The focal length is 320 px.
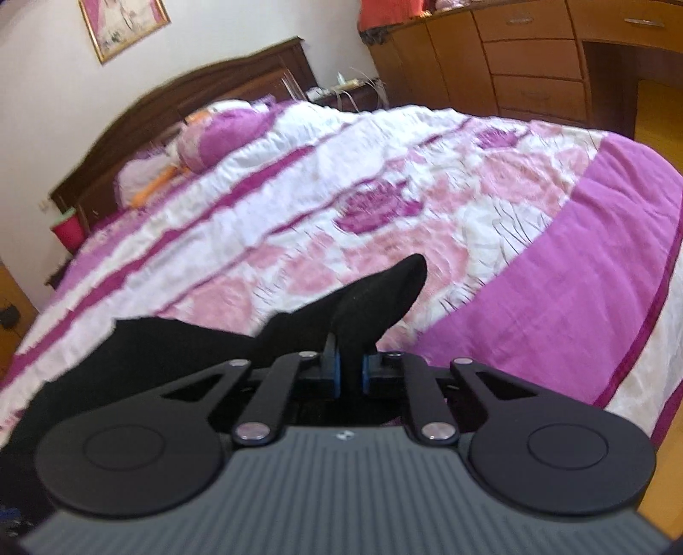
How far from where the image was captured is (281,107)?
902 mm

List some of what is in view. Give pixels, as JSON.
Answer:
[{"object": "sleeve", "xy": [376, 295]}]

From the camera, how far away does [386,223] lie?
1.137 feet

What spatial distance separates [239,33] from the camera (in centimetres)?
164.8

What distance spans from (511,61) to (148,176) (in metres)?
2.045

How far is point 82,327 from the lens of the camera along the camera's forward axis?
0.467 metres

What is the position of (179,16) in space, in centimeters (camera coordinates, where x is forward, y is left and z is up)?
(142.2, 111.8, 167.3)

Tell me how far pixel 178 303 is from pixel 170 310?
0.015 m

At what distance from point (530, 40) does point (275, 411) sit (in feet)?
4.709

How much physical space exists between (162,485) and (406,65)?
2.189 metres

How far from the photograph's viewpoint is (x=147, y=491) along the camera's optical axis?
0.112 feet

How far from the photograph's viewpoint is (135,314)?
0.416m

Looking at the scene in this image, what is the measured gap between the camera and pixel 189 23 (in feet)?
4.851

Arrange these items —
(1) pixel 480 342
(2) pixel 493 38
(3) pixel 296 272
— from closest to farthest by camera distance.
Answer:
(1) pixel 480 342 → (3) pixel 296 272 → (2) pixel 493 38

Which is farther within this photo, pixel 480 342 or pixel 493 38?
pixel 493 38

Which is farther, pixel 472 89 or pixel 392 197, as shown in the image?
pixel 472 89

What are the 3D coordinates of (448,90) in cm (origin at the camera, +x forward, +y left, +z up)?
(154.3, -58.2, 98.4)

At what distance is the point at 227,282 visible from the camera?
367 millimetres
